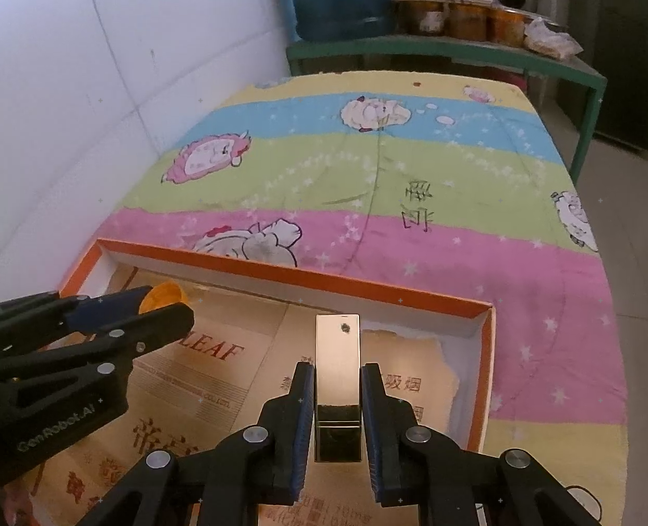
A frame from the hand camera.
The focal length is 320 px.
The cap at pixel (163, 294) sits 169 mm from the camera.
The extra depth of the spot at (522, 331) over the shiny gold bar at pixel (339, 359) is 40 mm.
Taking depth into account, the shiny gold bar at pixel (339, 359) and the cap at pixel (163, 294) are 113 mm apart.
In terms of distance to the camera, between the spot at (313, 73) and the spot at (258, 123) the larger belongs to the spot at (313, 73).
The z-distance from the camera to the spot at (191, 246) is 243 mm.
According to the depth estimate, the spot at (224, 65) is 497 mm from the camera.
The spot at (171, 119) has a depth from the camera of 415 mm.
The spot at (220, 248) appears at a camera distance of 232 mm.
